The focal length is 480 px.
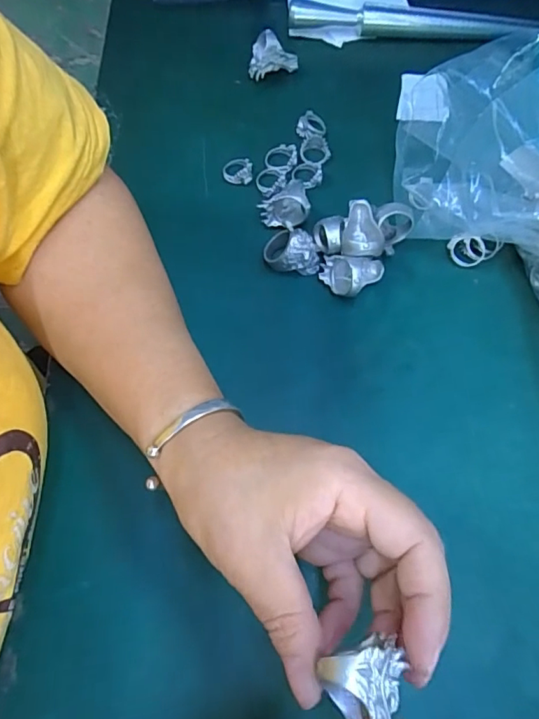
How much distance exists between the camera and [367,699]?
0.504ft

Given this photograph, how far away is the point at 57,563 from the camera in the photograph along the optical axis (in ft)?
0.831

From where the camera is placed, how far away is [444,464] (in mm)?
278

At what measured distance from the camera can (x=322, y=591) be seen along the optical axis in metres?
0.221

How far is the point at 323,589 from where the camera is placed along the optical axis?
22.2 cm

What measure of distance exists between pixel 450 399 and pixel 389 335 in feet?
0.176

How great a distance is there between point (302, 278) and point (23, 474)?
199 mm

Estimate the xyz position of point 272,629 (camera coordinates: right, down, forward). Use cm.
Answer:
(0.1, 9.7, 17.4)

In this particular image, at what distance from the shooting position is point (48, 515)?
0.259m

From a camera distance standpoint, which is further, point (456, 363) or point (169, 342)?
point (456, 363)

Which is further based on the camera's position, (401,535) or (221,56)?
(221,56)

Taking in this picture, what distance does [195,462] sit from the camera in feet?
0.623

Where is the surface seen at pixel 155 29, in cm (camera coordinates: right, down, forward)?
(-10.1, -29.4, 43.1)

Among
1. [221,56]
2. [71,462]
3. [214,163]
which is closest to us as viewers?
[71,462]

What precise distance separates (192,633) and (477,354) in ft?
0.754

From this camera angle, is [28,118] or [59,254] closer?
[28,118]

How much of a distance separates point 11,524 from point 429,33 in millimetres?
457

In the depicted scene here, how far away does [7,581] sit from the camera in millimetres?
210

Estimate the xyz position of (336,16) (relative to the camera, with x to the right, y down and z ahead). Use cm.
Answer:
(5.5, -28.2, 39.8)

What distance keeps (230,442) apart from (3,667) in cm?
16.9

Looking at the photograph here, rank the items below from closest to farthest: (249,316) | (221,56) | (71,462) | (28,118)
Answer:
1. (28,118)
2. (71,462)
3. (249,316)
4. (221,56)

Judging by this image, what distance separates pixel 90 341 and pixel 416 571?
17.2 cm

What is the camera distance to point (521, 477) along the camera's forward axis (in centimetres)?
27.6
